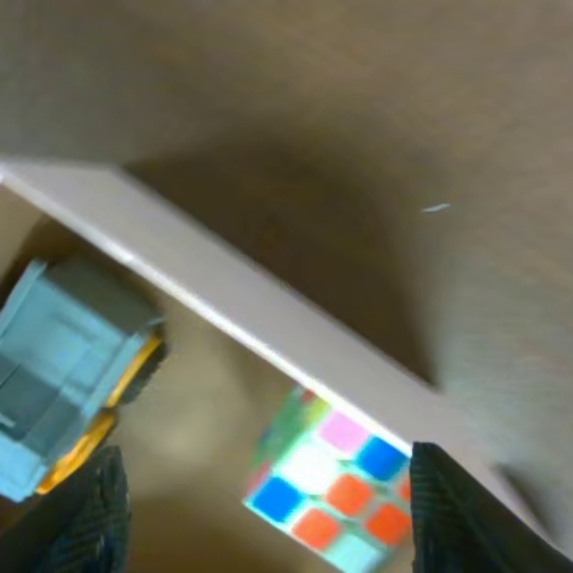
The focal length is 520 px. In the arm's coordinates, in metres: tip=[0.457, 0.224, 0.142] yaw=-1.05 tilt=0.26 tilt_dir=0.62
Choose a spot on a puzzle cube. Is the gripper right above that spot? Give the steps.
Puzzle cube: pixel (328, 492)
Where the gripper would land: (264, 305)
Gap right in the image ≈ 0.025 m
Gap up in the image ≈ -0.058 m
Image right, in the arm's axes = (cos(yaw), sin(yaw)) = (cos(-1.05), sin(-1.05)) = (0.498, -0.867)
Image up, in the arm's axes = (-sin(yaw), cos(yaw)) = (0.867, 0.498)
Move = gap right · image right + gap up · image up = 0.025 · (0.498, -0.867) + (-0.058) · (0.867, 0.498) = (-0.038, -0.051) m
Goal = tip + move = (0.457, 0.224) + (-0.038, -0.051) = (0.419, 0.173) m
Length of the move = √((-0.038)² + (-0.051)²) = 0.064 m
Lined up (within 0.02 m)? 0.064 ≥ 0.02, so no
